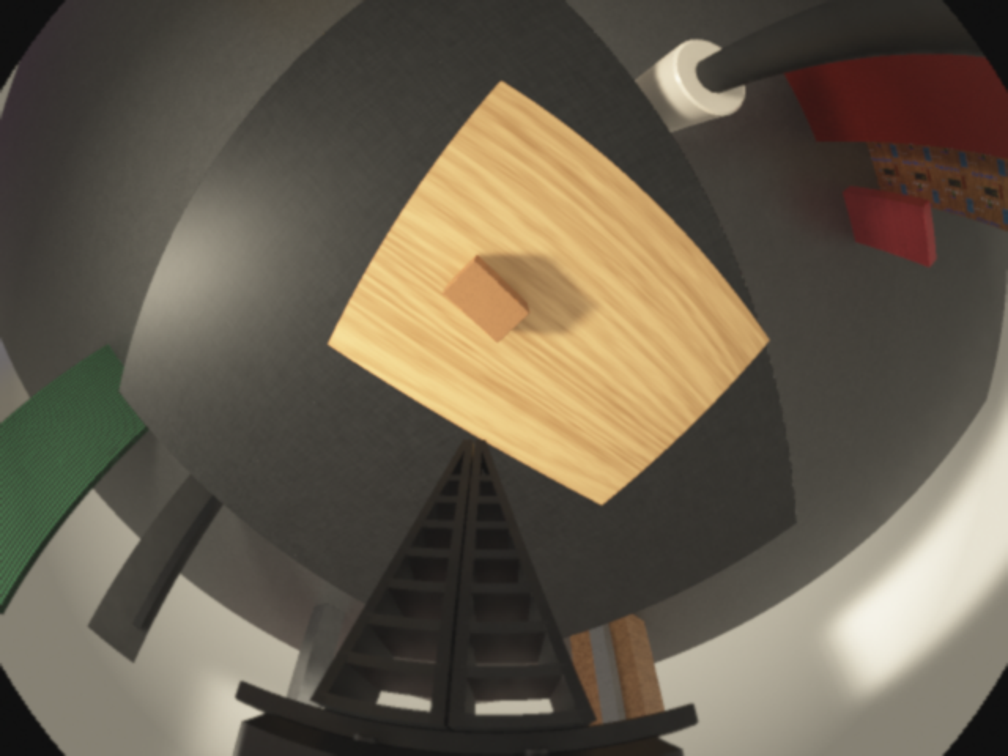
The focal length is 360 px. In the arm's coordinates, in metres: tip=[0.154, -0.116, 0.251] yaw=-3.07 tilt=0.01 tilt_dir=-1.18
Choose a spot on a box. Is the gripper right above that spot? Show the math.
Box: pixel (487, 300)
Spot straight below the gripper: (489, 304)
Error right in the picture ≈ -0.002 m
Error up in the picture ≈ 0.004 m
Picture right, in the arm's axes = (cos(yaw), sin(yaw)) = (cos(-3.07), sin(-3.07)) = (-0.997, -0.072)
Picture up, in the arm's axes = (-sin(yaw), cos(yaw)) = (0.072, -0.997)
Move = error right × picture right + error up × picture up = -0.002 × (-0.997, -0.072) + 0.004 × (0.072, -0.997) = (0.002, -0.004) m
Target = tip + move = (0.154, -0.116) + (0.002, -0.004) = (0.156, -0.120) m
Distance to move = √(0.002² + (-0.004)²) = 0.004 m
Lined up (within 0.02 m)? 0.004 < 0.02, so yes
